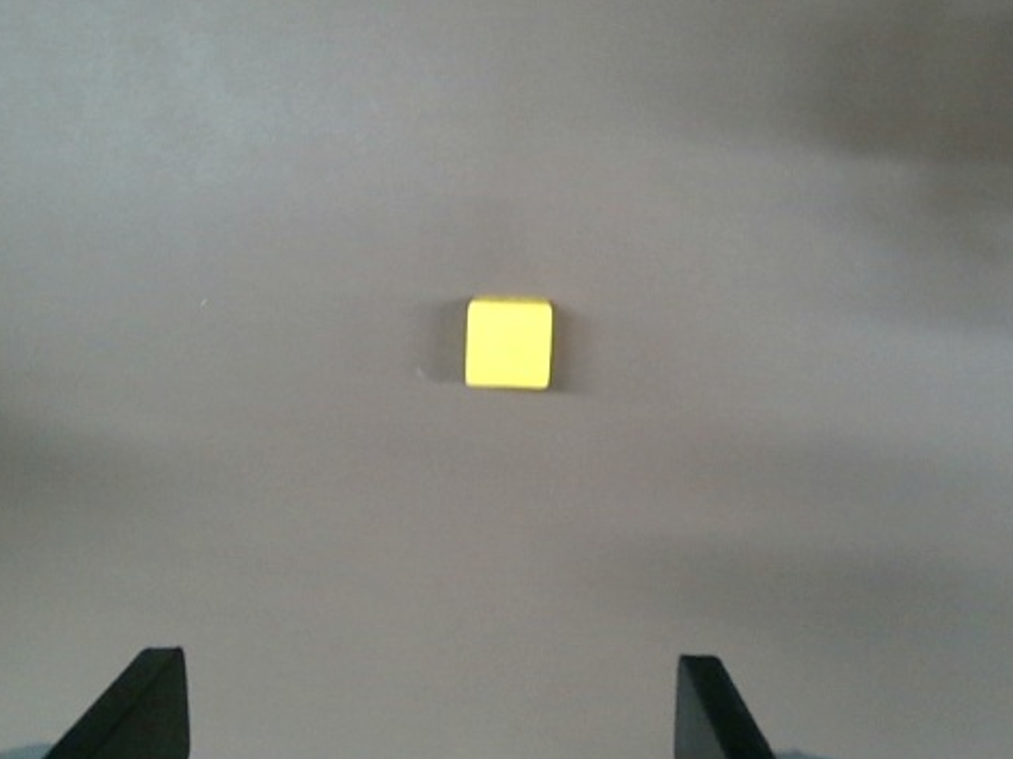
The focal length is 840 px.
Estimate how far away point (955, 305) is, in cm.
53.1
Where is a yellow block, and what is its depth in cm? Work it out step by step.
Position in the image: (505, 326)
Edge pixels: (507, 386), (511, 298)
Span in the image = sqrt((511 - 507)^2 + (386 - 298)^2) = 88 px
Real span: about 5.3 cm
Distance from the camera = focal length * real span / span in the image = 840 * 5.3 / 88 = 50.6 cm
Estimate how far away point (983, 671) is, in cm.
56.8
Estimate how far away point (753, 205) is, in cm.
52.8
